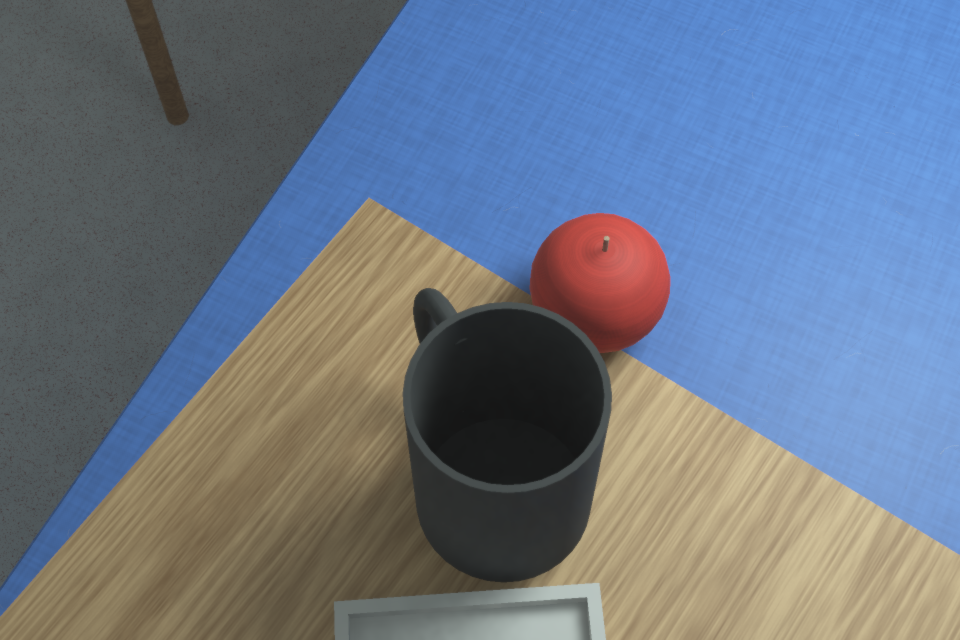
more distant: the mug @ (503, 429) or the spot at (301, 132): the spot at (301, 132)
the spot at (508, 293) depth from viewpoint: 67 cm
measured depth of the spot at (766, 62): 74 cm
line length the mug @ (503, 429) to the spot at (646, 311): 9 cm
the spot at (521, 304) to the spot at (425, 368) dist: 5 cm
